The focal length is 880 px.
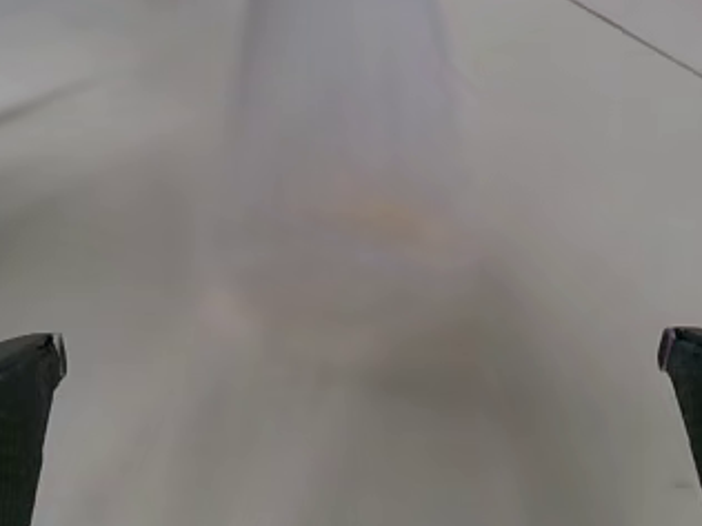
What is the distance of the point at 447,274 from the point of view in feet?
0.898

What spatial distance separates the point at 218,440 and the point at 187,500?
1.9 cm

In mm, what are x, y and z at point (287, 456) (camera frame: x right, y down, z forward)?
(-16, 48, 214)

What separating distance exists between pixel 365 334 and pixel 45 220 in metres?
0.118

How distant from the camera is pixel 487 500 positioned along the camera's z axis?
8.09 inches

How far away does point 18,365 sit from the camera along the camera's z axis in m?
0.088

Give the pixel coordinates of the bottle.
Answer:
[334, 112]

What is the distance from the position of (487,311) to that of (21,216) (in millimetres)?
158

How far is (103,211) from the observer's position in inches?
11.56

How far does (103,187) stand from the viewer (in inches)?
12.05

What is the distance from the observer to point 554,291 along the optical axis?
27.1 cm

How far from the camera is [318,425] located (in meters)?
0.223

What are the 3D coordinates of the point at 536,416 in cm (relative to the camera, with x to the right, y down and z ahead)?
(4.8, 4.0, 22.8)

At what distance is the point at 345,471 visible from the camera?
211mm
